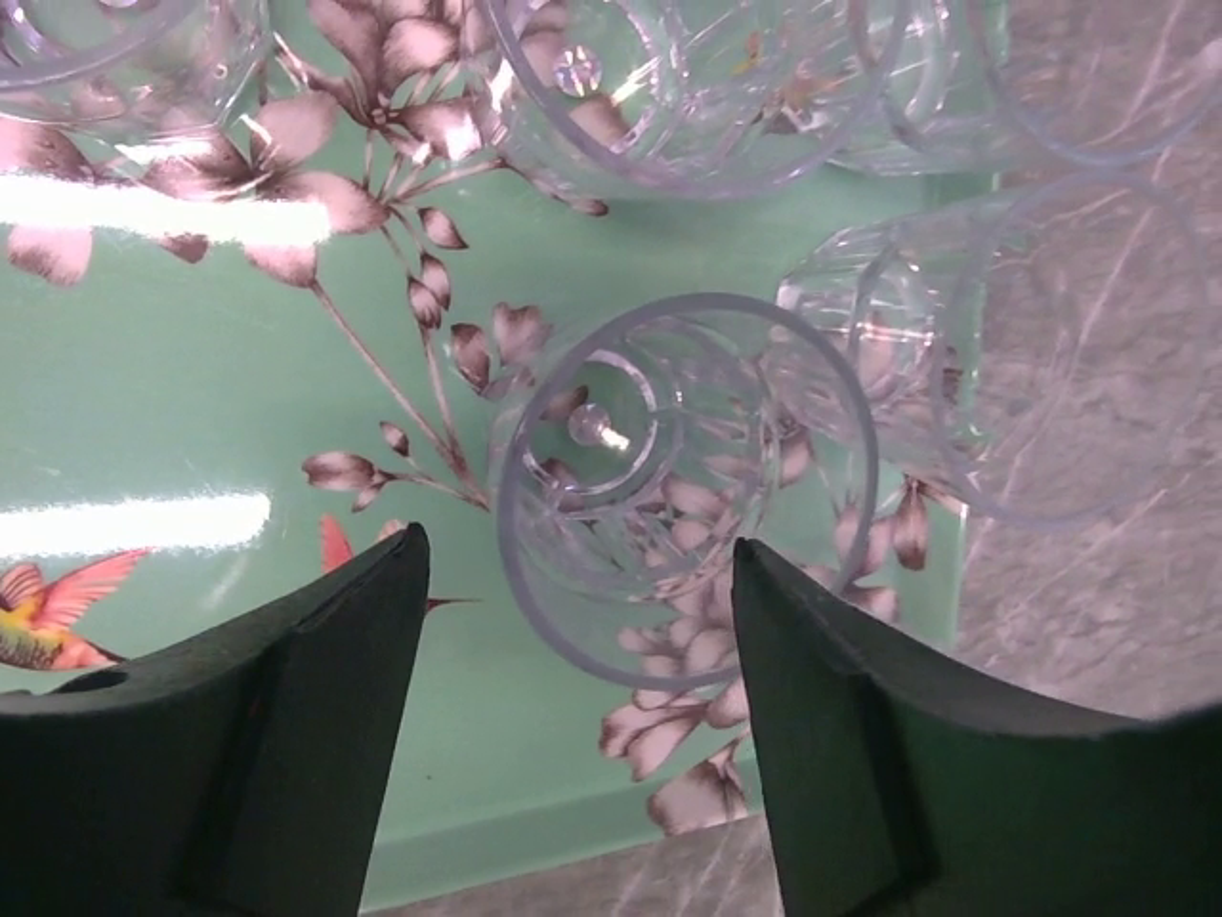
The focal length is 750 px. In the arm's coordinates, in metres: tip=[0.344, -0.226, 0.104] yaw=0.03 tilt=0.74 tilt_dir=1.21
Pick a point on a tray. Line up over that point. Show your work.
Tray: at (205, 421)
Spot straight below the gripper: (499, 465)
Gap right in the image ≈ -0.080 m
Gap up in the image ≈ 0.016 m
Image right, in the arm's axes = (cos(yaw), sin(yaw)) = (cos(0.03), sin(0.03)) = (1.000, 0.030)
Image up, in the arm's axes = (-sin(yaw), cos(yaw)) = (-0.030, 1.000)
Move = gap right * image right + gap up * image up = -0.080 * (1.000, 0.030) + 0.016 * (-0.030, 1.000) = (-0.080, 0.014) m
Goal = tip + move = (0.344, -0.226) + (-0.080, 0.014) = (0.264, -0.212) m
Distance to move = sqrt((-0.080)^2 + 0.014^2) = 0.081 m
Lined up already (within 0.02 m)? 0.081 >= 0.02, so no
